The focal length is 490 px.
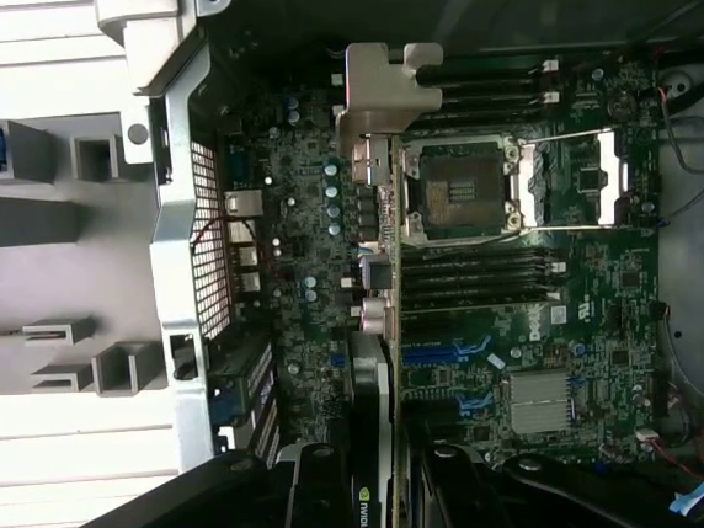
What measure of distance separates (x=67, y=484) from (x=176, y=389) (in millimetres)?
263

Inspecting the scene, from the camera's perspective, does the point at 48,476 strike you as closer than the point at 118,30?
No

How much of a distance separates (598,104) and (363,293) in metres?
0.212

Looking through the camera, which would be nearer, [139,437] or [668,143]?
[668,143]

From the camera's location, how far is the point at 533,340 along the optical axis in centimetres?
35.6

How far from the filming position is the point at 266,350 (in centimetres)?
32.2

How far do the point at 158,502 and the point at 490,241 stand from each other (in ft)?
0.982

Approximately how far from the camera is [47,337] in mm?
344

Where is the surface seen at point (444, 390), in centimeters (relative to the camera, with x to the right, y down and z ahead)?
(6.9, 9.4, 35.9)

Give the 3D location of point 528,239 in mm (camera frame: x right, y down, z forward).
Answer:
(126, -18, 347)

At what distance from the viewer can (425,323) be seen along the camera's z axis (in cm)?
35.2

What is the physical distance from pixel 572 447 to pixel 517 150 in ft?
0.743

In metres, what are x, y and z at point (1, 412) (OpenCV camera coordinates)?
(-0.278, 0.118, 0.377)

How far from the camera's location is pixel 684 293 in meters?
0.367

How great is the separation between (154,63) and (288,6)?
68mm

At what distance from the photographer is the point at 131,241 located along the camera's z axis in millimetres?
362

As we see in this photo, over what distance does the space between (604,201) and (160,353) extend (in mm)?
330

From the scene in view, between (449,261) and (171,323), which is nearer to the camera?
(171,323)

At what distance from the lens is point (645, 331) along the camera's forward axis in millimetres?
357

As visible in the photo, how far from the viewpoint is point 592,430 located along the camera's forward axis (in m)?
0.364

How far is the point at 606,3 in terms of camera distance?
0.857ft

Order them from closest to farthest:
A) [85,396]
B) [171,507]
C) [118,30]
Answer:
[171,507]
[118,30]
[85,396]

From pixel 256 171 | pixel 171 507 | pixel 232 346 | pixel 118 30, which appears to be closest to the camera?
pixel 171 507
